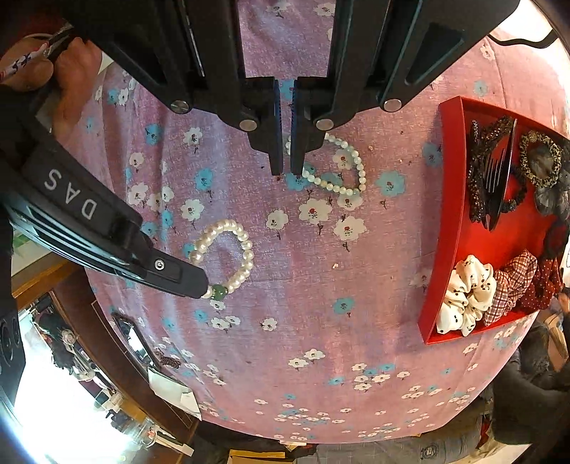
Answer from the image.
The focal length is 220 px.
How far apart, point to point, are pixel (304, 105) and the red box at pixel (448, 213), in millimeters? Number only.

158

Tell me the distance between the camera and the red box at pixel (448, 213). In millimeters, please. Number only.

151

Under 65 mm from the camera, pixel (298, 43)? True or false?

False

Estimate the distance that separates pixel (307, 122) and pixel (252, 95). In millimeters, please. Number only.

24

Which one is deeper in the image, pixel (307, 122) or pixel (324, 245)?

pixel (324, 245)

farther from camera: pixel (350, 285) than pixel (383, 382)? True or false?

False

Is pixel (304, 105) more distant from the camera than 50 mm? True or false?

True

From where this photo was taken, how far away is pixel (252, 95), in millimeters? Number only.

68

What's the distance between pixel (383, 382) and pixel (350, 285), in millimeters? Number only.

211

